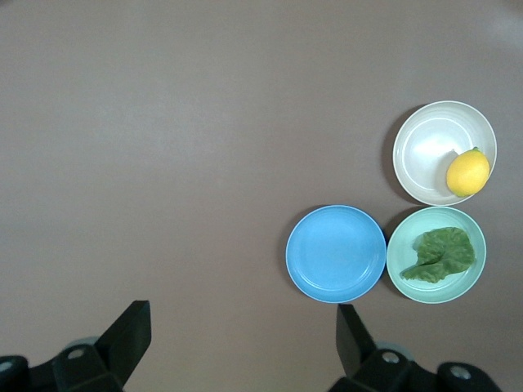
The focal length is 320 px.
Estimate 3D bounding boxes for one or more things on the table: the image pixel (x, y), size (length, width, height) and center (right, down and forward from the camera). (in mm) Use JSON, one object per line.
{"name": "white bowl", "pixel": [425, 146], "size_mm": [193, 183, 21], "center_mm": [347, -83, 606]}
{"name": "mint green plate", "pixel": [400, 255], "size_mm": [194, 192, 19], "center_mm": [348, 118, 627]}

